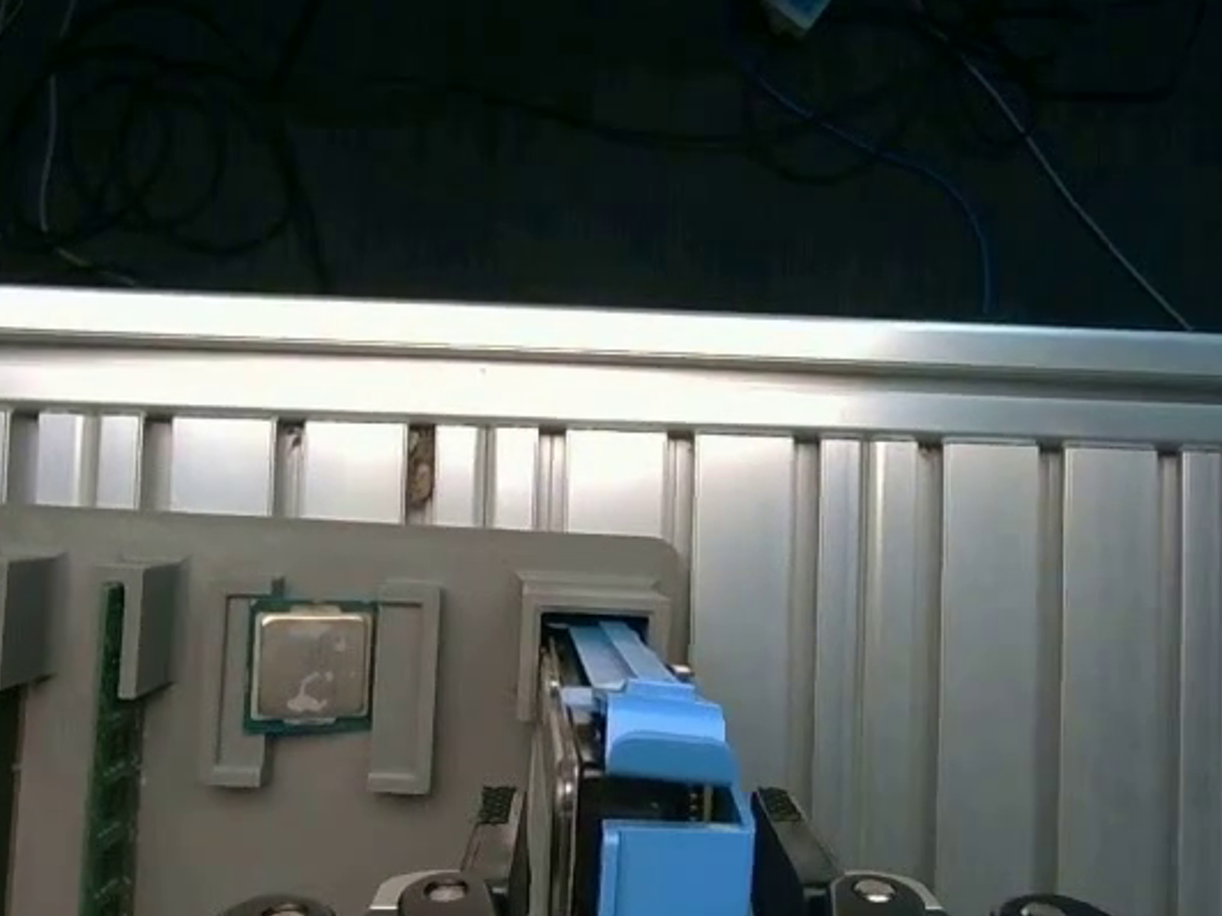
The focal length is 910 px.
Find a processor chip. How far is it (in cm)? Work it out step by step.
Location: (309, 645)
Endpoints: (307, 728), (312, 604)
Span in the image = √((312 − 307)² + (728 − 604)²) = 124 px
True span ≈ 3.6 cm
Depth = focal length × true span ÷ span in the image = 910 × 3.6 ÷ 124 = 26.4 cm
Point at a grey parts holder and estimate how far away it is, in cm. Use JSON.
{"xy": [238, 815], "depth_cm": 26.2}
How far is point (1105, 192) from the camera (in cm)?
115.3
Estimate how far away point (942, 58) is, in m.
1.14
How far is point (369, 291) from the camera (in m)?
1.11
